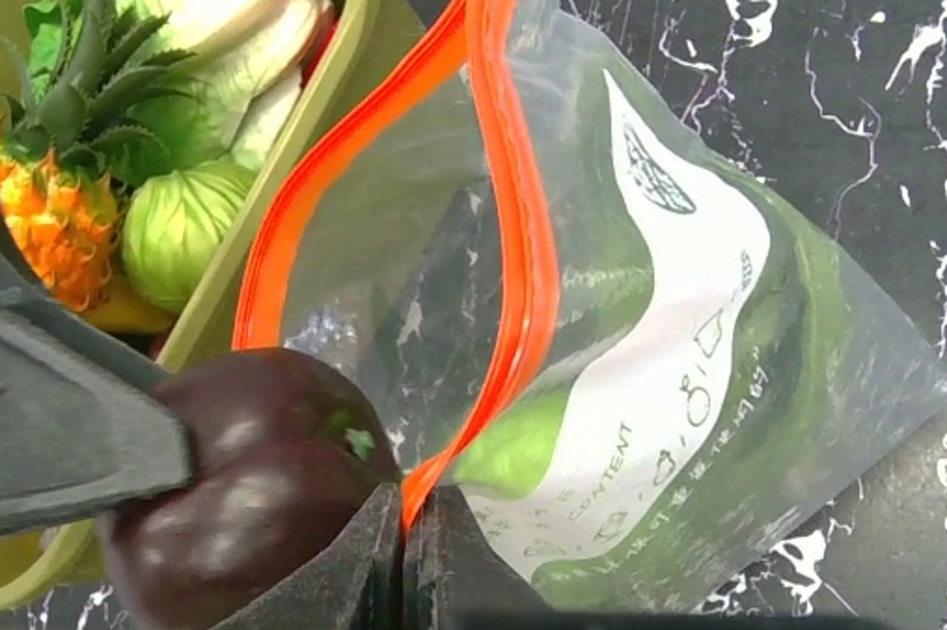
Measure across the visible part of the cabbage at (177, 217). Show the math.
Actual size ≈ 8.1 cm
Opposite edges: (136, 290), (209, 162)
Size in the image = √((209 − 136)² + (290 − 162)²) = 147 px
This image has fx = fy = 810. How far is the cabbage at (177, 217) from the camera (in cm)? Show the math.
Distance = focal length × actual size ÷ size in the image = 810 × 8.1 ÷ 147 = 44.6 cm
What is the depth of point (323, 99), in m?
0.33
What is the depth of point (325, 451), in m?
0.15
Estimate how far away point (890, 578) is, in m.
0.35
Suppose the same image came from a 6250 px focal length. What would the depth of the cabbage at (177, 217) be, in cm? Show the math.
Distance = focal length × actual size ÷ size in the image = 6250 × 8.1 ÷ 147 = 344.4 cm
